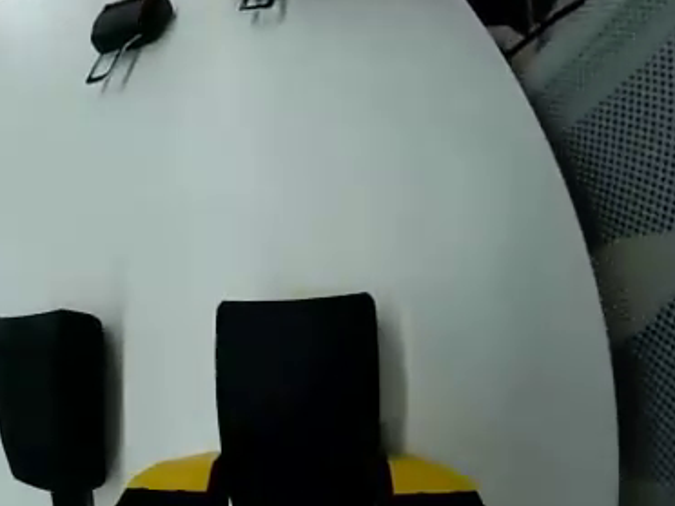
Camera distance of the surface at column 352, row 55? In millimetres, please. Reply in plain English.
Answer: The distance from the camera to the surface at column 352, row 55 is 186 millimetres.
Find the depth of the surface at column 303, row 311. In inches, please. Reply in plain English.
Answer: From where the picture was taken, the surface at column 303, row 311 is about 4.2 inches away.
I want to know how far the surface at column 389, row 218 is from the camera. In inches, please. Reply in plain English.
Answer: Relative to the camera, the surface at column 389, row 218 sits at a depth of 6.0 inches.
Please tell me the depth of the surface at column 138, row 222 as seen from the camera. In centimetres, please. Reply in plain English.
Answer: The z-distance from the camera to the surface at column 138, row 222 is 15.8 centimetres.
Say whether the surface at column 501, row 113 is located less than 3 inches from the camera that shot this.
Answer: No
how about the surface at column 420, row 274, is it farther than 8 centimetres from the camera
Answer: Yes
